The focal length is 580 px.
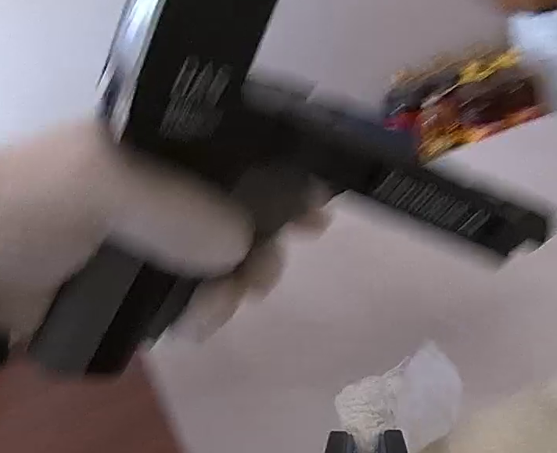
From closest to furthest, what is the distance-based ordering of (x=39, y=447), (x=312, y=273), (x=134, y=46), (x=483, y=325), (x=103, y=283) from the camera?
(x=134, y=46), (x=103, y=283), (x=483, y=325), (x=312, y=273), (x=39, y=447)

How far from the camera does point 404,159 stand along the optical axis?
6.87 inches

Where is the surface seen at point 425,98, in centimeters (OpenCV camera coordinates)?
(45.4, -41.5, 178.9)

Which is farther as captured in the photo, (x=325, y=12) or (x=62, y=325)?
(x=325, y=12)

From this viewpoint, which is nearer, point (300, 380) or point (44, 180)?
point (44, 180)

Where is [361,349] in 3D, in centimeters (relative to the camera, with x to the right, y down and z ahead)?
(4.1, 6.1, 28.1)

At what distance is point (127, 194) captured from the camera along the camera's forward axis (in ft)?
0.59

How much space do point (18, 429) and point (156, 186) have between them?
1.44 metres

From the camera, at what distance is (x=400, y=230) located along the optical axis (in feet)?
1.23

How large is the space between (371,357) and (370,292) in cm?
5.5

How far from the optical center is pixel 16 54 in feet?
4.94

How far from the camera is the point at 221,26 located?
16.1 cm

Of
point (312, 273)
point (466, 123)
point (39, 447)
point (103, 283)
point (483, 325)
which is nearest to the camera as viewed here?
point (103, 283)

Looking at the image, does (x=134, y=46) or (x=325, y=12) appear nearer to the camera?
(x=134, y=46)

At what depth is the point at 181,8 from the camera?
0.511 ft

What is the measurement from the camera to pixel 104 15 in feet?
5.12

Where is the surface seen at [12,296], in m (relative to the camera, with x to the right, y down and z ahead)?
(-0.098, 0.023, 0.197)

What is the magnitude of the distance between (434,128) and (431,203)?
5.602 feet

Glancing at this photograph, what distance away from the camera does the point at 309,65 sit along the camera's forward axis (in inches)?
71.24

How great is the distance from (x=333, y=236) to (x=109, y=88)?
0.23 m

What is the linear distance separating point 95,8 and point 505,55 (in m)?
1.31

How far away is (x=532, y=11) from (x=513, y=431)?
1.85 m

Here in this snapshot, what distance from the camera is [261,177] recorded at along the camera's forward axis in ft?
0.66
